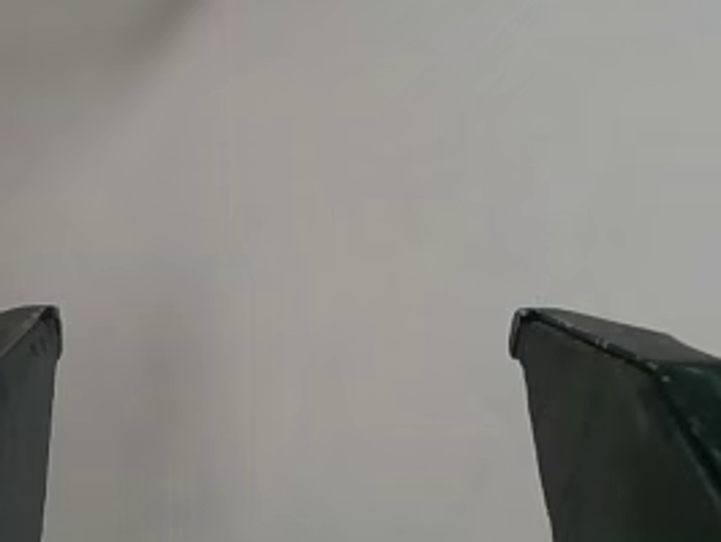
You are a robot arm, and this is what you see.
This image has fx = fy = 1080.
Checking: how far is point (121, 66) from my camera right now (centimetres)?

around 23.4 centimetres

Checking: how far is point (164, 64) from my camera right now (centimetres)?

around 23.5 centimetres

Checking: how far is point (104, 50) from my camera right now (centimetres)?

around 23.6 centimetres

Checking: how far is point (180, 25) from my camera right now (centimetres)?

around 24.0 centimetres

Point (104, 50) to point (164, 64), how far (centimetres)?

around 1.4 centimetres

